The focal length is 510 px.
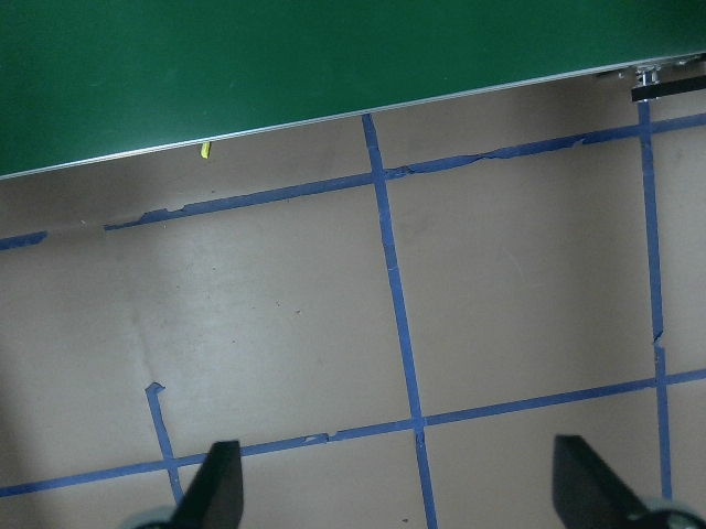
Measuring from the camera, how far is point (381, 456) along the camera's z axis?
508 mm

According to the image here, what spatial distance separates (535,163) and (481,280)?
4.56 inches

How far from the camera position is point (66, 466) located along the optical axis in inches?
19.89

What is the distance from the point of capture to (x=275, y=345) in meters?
0.485

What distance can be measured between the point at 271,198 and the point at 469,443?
306 mm

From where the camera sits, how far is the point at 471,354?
0.489 meters

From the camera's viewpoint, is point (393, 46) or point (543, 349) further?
point (543, 349)

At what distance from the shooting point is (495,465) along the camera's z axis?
0.511 meters

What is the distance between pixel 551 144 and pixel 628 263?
135 mm

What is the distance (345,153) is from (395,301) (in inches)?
5.64

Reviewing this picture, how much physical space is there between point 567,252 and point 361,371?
8.79 inches

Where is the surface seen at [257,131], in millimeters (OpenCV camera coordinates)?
(-74, -98, 378)

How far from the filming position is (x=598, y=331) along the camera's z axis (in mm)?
487

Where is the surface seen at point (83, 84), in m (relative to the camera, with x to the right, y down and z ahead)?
(-0.200, -0.131, 0.371)

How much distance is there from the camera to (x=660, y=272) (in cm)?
47.7

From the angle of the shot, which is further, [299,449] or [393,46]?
[299,449]

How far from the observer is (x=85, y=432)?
0.499 meters

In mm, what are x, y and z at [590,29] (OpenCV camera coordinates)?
(168, -170, 367)

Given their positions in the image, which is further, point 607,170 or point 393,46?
point 607,170

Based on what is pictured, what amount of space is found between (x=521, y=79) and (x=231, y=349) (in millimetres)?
342

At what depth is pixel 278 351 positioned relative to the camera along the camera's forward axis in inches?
19.13
